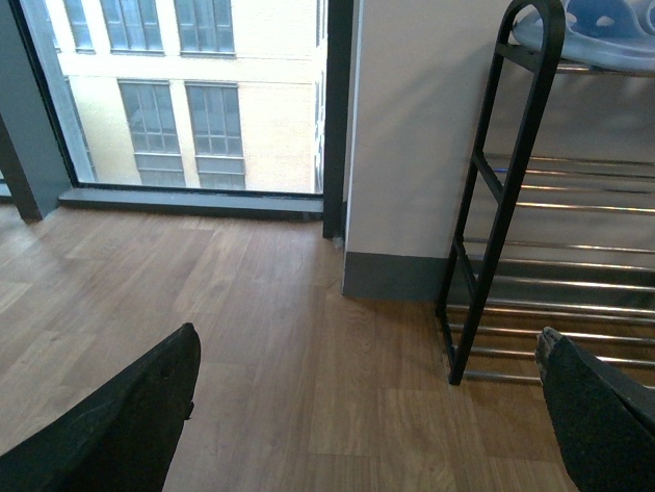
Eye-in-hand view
Of the spot at (165, 431) and the spot at (57, 223), which is a longer way from the camera? -> spot at (57, 223)
distance camera the spot at (165, 360)
Answer in centimeters. -> 8
Is the spot at (394, 313) farther from the camera than the spot at (579, 480), or is it the other way around? -> spot at (394, 313)
How far off is the spot at (181, 262) from whoever took this picture in centimeters? -> 99
